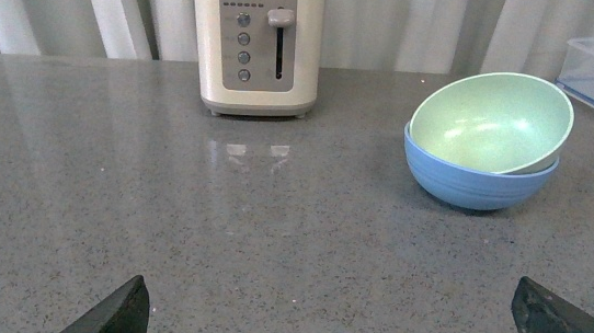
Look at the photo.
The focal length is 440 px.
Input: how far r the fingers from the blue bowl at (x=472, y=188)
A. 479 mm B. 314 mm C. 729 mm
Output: B
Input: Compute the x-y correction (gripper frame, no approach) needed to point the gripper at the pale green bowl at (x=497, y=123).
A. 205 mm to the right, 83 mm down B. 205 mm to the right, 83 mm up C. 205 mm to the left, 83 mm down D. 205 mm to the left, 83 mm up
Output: A
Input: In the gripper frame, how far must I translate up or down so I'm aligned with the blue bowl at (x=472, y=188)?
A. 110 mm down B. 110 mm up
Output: A
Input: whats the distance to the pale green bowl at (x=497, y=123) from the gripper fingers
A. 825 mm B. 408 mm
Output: B
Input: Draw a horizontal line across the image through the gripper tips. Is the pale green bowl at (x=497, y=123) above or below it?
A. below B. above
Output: B
